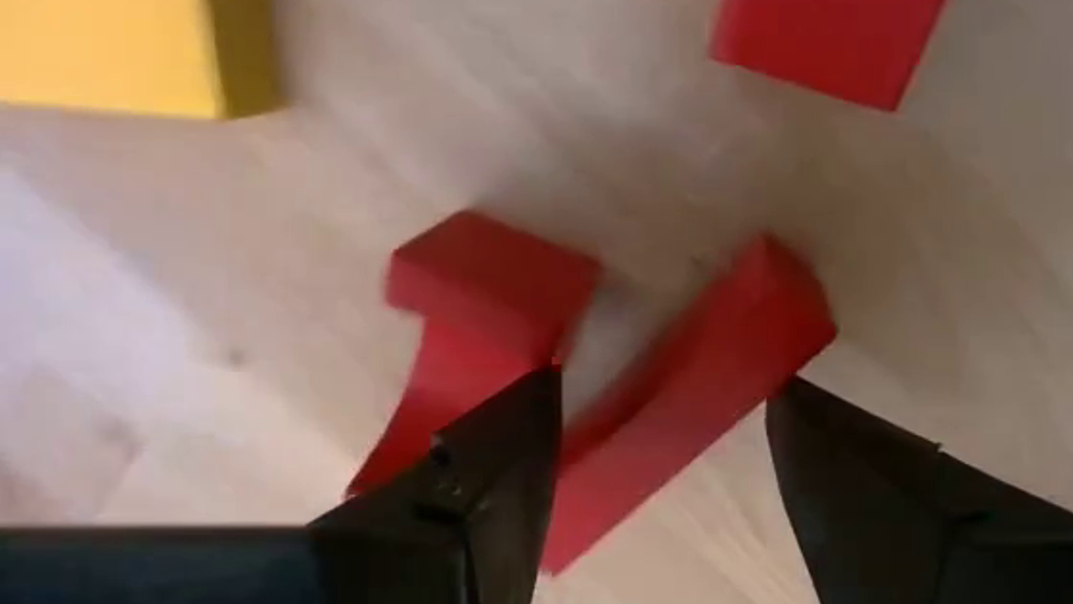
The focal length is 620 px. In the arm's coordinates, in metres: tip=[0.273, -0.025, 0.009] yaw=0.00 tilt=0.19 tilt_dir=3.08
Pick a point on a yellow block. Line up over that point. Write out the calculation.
Yellow block: pixel (125, 39)
Where the gripper would land: (675, 401)
Gap right in the picture ~ -0.096 m
Gap up in the picture ~ 0.061 m
Picture right, in the arm's axes = (cos(yaw), sin(yaw)) = (cos(0.00), sin(0.00)) = (1.000, 0.000)
Picture up, in the arm's axes = (-sin(yaw), cos(yaw)) = (0.000, 1.000)
Move = gap right * picture right + gap up * picture up = -0.096 * (1.000, 0.000) + 0.061 * (0.000, 1.000) = (-0.096, 0.061) m
Goal = tip + move = (0.273, -0.025) + (-0.096, 0.061) = (0.177, 0.036) m
Distance to move = sqrt((-0.096)**2 + 0.061**2) = 0.114 m
Lined up before moving (within 0.02 m)? 0.114 >= 0.02, so no
